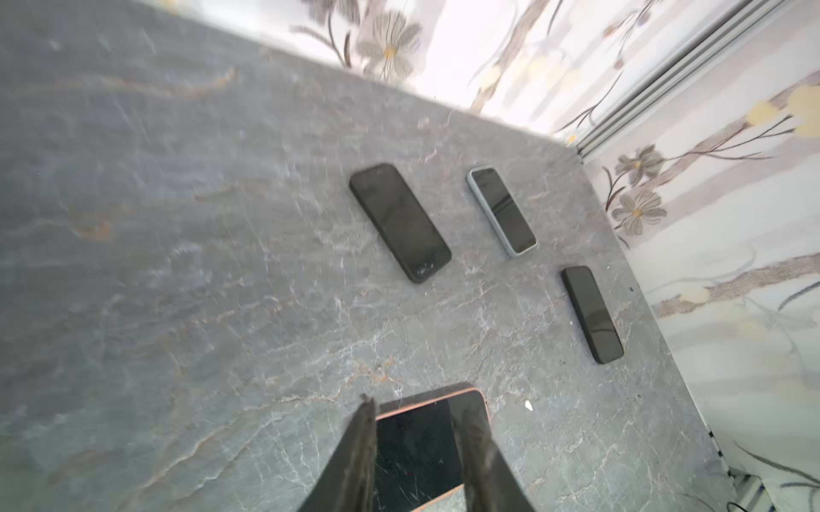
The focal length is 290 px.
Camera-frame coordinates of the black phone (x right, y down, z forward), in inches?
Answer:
(-1.0, -1.4, 14.0)
